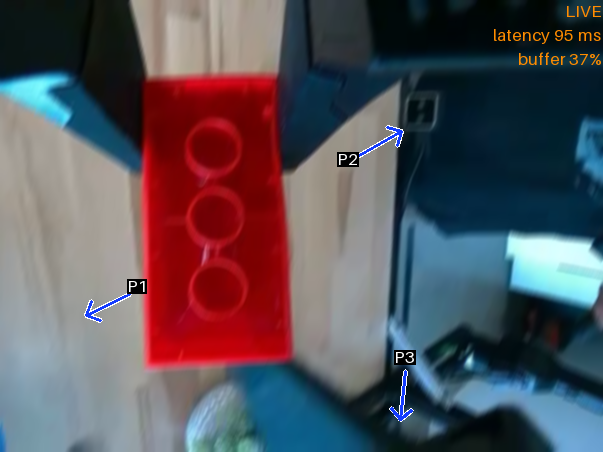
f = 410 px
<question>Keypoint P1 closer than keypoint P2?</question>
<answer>yep</answer>
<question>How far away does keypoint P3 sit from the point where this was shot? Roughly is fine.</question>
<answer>The depth is 67 centimeters.</answer>
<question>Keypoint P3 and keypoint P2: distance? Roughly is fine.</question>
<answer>Best guess: 45 centimeters.</answer>
